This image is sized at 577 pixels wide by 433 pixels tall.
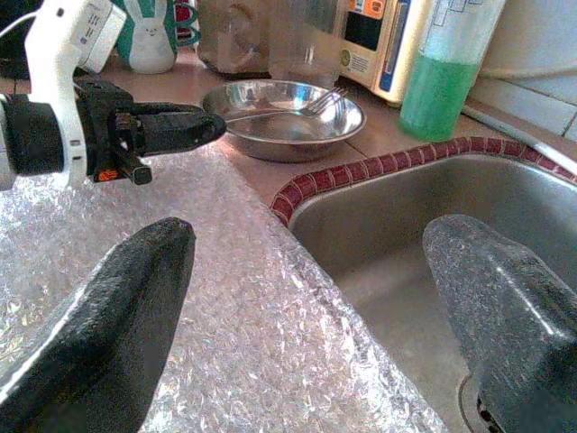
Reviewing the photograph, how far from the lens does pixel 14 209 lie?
0.23 m

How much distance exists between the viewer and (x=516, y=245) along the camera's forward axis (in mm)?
76

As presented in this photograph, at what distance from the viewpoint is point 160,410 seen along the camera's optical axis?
0.452ft

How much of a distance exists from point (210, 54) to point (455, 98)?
0.31 m

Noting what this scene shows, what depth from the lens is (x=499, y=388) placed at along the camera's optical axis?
0.227ft

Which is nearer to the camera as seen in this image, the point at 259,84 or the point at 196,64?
the point at 259,84

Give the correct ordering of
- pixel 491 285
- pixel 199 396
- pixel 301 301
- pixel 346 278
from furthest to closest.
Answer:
1. pixel 346 278
2. pixel 301 301
3. pixel 199 396
4. pixel 491 285

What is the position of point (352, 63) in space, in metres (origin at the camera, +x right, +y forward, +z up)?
(0.082, 0.449, 0.187)

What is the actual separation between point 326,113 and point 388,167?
8.7cm

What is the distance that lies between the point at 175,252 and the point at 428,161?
0.34 metres

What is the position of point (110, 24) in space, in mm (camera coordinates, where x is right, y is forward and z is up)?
(-102, 210, 110)

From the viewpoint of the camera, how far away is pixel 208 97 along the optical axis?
36.4cm

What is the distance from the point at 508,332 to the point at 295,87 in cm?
37.3

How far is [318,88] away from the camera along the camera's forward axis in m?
0.39

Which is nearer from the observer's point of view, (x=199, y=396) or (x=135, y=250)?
(x=135, y=250)

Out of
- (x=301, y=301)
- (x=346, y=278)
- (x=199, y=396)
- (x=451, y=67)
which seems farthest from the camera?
(x=346, y=278)

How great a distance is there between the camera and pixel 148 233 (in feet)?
0.28

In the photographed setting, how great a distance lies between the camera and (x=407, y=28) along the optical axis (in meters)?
0.37

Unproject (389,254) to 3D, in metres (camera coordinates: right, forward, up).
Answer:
(0.117, 0.416, -0.047)

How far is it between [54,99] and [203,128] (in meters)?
0.09

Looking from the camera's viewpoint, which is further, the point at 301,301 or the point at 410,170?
the point at 410,170

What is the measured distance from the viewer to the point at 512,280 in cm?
6.7

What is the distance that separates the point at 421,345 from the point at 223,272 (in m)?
0.25
